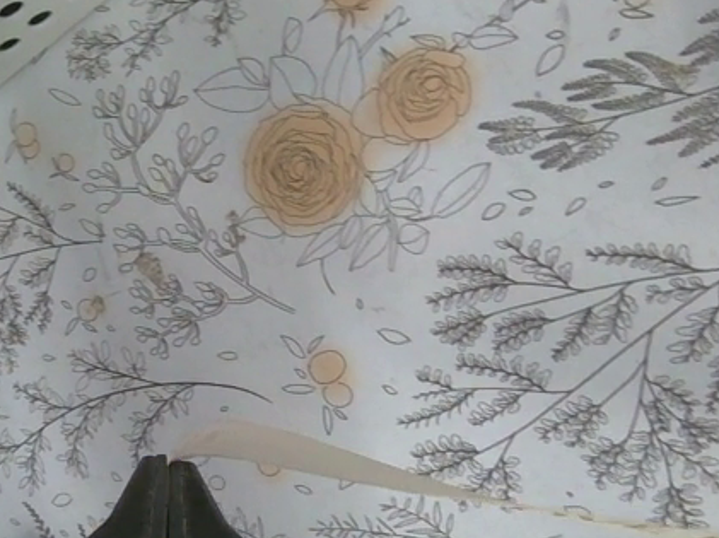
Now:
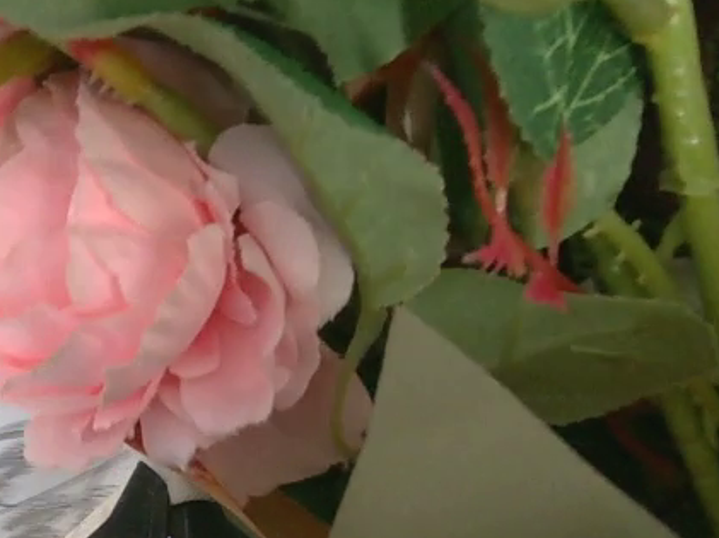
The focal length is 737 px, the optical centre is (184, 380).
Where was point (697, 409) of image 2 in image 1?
out of view
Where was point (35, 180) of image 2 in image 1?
out of view
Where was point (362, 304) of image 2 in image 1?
out of view
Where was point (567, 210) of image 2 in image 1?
out of view
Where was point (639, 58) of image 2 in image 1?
out of view
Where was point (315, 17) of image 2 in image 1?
out of view
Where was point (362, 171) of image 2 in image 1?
out of view
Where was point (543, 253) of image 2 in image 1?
out of view
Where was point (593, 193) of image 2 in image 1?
out of view
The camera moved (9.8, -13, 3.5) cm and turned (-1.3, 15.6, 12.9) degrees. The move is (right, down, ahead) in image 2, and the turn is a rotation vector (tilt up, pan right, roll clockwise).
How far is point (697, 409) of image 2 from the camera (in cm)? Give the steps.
Same point in image 1: out of view, so can't triangulate
Depth ≈ 13.0 cm
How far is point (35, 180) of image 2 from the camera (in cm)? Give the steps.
Same point in image 1: out of view, so can't triangulate
Depth ≈ 9.4 cm
